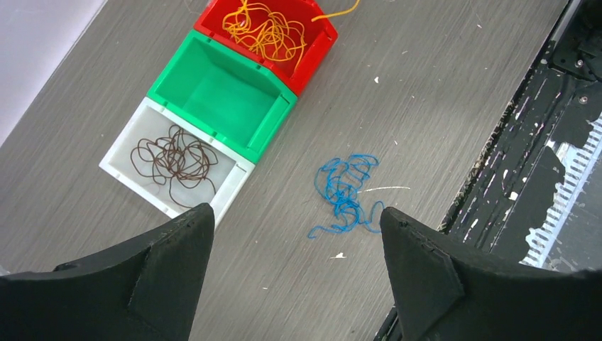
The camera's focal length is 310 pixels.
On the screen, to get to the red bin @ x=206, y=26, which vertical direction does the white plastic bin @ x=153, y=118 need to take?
up
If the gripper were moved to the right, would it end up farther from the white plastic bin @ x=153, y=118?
yes
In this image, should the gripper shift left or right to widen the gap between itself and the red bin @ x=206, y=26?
right
